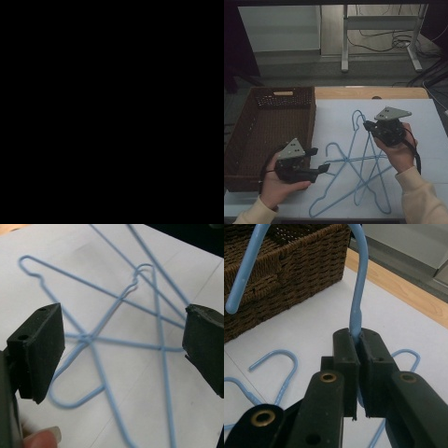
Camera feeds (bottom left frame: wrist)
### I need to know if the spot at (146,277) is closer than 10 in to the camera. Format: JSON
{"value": false}

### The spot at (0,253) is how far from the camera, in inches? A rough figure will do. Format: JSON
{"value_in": 15}

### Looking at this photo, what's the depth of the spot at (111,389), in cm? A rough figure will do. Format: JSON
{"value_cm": 24}

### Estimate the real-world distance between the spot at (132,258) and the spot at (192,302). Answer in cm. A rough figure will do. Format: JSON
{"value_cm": 16}

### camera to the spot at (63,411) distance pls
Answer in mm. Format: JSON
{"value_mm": 218}

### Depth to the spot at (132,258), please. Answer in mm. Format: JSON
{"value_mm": 424}

